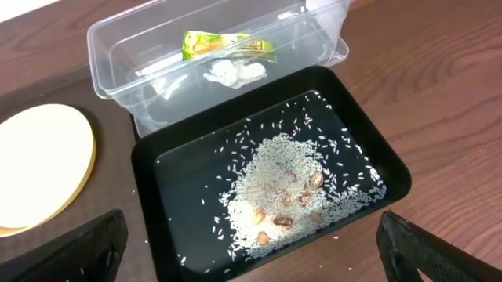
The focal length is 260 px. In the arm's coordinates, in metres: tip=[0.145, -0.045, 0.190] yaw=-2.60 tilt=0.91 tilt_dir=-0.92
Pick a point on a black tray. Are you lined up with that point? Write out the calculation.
Black tray: at (180, 160)
Going straight down, the gripper lands at: (274, 256)
Error right in the picture ≈ -0.116 m
Error up in the picture ≈ 0.114 m
Picture right, in the arm's axes = (cos(yaw), sin(yaw)) = (cos(-2.60), sin(-2.60)) = (-0.857, -0.516)
Picture up, in the arm's axes = (-sin(yaw), cos(yaw)) = (0.516, -0.857)
Move = error right * picture right + error up * picture up = -0.116 * (-0.857, -0.516) + 0.114 * (0.516, -0.857) = (0.158, -0.038) m
New position = tip + move = (0.145, -0.045) + (0.158, -0.038) = (0.303, -0.083) m
Length of the move = sqrt(0.158^2 + (-0.038)^2) = 0.163 m
Lined up (within 0.02 m)? 0.163 >= 0.02, so no
